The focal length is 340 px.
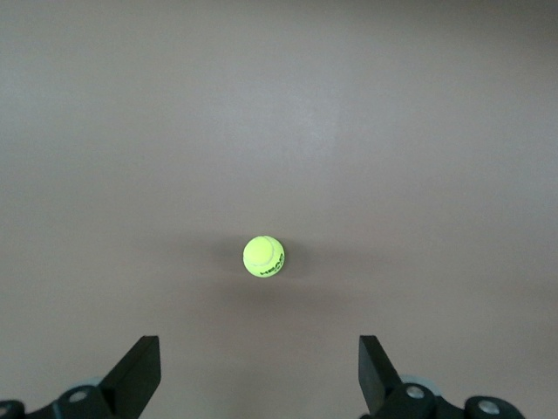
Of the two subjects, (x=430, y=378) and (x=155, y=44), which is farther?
(x=430, y=378)

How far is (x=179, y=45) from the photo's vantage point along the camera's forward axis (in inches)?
21.21

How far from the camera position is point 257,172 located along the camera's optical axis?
0.56m

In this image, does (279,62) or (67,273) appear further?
(67,273)

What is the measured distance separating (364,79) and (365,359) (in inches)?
19.36

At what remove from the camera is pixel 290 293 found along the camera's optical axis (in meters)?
0.58

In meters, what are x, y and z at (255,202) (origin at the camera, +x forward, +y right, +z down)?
(0.568, -0.045, -0.019)

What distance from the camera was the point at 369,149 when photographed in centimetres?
55.0

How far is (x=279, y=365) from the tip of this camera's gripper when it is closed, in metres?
0.48

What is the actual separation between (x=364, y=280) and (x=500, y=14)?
0.47 meters

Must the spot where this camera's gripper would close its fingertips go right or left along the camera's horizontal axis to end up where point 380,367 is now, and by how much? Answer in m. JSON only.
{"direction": "right", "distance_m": 0.046}

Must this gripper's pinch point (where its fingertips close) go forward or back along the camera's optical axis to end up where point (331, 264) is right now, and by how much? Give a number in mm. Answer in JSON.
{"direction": "forward", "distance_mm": 412}

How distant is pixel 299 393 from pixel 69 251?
47.9cm

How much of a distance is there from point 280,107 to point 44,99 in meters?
0.39

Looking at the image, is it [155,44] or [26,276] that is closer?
[155,44]

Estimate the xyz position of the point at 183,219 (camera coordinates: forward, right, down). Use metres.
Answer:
(0.575, -0.167, 0.011)

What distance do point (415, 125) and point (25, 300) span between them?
2.427 feet

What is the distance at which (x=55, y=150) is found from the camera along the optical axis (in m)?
0.57

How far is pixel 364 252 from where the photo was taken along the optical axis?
0.57 m

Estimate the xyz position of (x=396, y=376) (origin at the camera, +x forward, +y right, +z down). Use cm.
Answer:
(11.4, 3.9, 5.6)

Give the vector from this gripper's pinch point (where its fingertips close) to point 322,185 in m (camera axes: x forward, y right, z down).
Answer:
(0.396, 0.077, -0.108)

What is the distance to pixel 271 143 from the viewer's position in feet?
1.82

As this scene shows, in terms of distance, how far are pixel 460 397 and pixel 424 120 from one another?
0.48 metres

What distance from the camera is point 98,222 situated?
22.81 inches

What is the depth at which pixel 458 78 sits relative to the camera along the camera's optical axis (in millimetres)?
530
